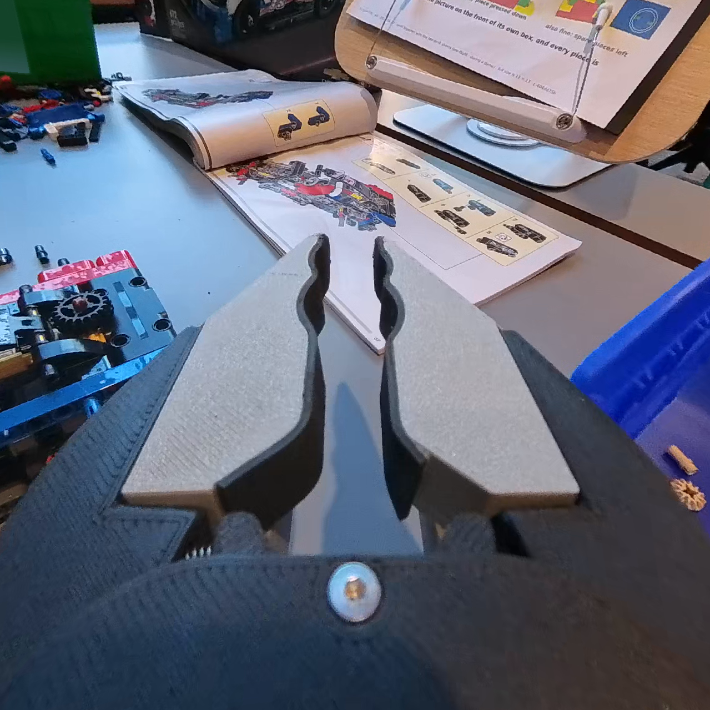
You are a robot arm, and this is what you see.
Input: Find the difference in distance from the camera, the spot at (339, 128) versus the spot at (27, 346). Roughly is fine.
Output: ~10 inches
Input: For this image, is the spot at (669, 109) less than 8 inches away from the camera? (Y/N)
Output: N
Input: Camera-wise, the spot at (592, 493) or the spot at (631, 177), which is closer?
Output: the spot at (592, 493)
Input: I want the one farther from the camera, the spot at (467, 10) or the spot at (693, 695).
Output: the spot at (467, 10)
